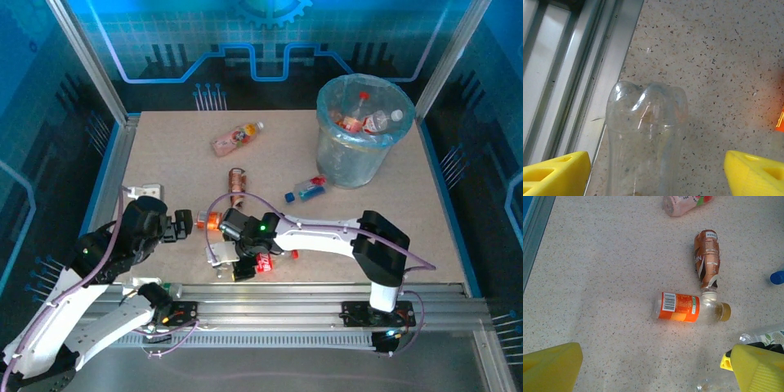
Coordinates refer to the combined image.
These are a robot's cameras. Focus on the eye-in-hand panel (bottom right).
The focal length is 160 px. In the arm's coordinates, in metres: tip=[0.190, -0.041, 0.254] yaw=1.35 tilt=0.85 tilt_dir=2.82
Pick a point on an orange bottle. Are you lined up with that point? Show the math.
Orange bottle: pixel (680, 307)
Where the gripper would land if it went straight down: (642, 354)
Offset right in the picture ≈ 0.068 m
Offset up in the picture ≈ 0.085 m
Picture right, in the arm's axes = (cos(yaw), sin(yaw)) = (cos(1.35), sin(1.35)) = (0.219, 0.976)
Picture up, in the arm's axes = (-sin(yaw), cos(yaw)) = (-0.976, 0.219)
Move = offset right · picture right + offset up · picture up = 0.068 · (0.219, 0.976) + 0.085 · (-0.976, 0.219) = (-0.068, 0.085) m
New position = tip + move = (0.190, -0.041) + (-0.068, 0.085) = (0.122, 0.044) m
Length of the move = √((-0.068)² + 0.085²) = 0.109 m
Lined up (within 0.02 m)? 0.109 ≥ 0.02, so no
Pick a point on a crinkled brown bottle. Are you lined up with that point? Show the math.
Crinkled brown bottle: pixel (706, 257)
Where the gripper would land if it went straight down: (642, 354)
Offset right in the picture ≈ 0.135 m
Offset up in the picture ≈ 0.202 m
Picture right, in the arm's axes = (cos(yaw), sin(yaw)) = (cos(1.35), sin(1.35)) = (0.219, 0.976)
Picture up, in the arm's axes = (-sin(yaw), cos(yaw)) = (-0.976, 0.219)
Move = offset right · picture right + offset up · picture up = 0.135 · (0.219, 0.976) + 0.202 · (-0.976, 0.219) = (-0.168, 0.176) m
New position = tip + move = (0.190, -0.041) + (-0.168, 0.176) = (0.022, 0.135) m
Length of the move = √((-0.168)² + 0.176²) = 0.243 m
Lined up (within 0.02 m)? 0.243 ≥ 0.02, so no
